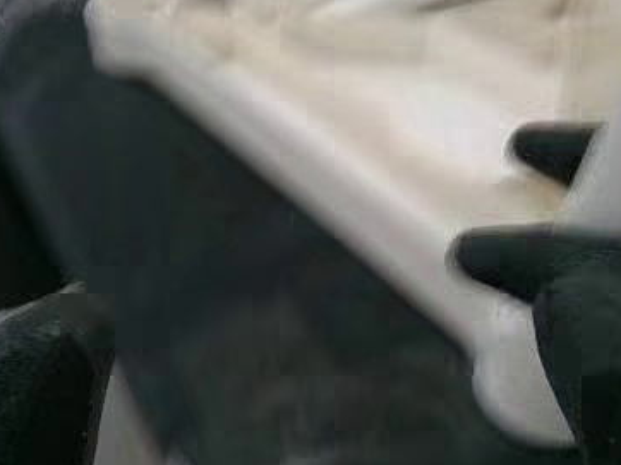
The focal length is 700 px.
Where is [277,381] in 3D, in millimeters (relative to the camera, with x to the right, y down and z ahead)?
(-14, 61, 288)

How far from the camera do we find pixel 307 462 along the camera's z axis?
10.26 inches

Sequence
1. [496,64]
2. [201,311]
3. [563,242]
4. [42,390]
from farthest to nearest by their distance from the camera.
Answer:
[496,64], [201,311], [563,242], [42,390]

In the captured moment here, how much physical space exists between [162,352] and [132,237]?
0.079 metres

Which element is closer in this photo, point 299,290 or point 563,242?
point 563,242

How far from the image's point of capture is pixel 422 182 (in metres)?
0.350

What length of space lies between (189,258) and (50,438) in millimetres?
272

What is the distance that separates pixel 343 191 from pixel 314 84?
0.334 feet

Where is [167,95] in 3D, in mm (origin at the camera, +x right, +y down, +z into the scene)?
(-94, -90, 458)

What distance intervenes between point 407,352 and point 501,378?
0.048 meters

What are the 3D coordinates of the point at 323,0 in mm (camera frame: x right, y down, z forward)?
(9, -159, 484)

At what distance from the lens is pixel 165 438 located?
0.878ft

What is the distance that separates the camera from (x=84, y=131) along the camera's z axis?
427 mm

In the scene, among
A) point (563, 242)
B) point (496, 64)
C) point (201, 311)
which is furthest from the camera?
point (496, 64)

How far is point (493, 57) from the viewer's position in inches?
18.33

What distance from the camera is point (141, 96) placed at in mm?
458

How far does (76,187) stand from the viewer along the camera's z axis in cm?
38.6

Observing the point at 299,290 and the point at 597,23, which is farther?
the point at 597,23

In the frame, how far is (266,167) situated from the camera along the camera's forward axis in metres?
0.391

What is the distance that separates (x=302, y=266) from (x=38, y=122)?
0.210 metres

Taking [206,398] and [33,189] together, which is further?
[33,189]

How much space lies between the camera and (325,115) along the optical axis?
396 mm

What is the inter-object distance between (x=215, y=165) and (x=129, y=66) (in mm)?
124
